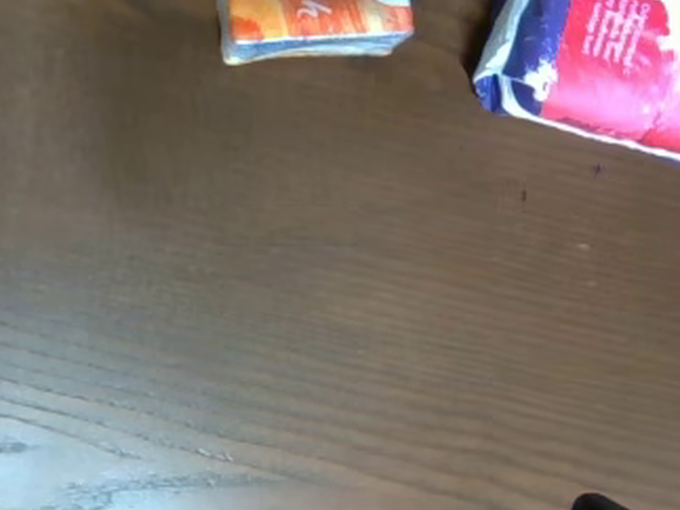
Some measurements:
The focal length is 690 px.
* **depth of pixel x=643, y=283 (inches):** 14
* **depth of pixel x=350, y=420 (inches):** 12
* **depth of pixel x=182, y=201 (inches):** 11
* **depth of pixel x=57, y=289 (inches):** 11
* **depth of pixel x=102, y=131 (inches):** 11
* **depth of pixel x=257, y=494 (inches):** 12
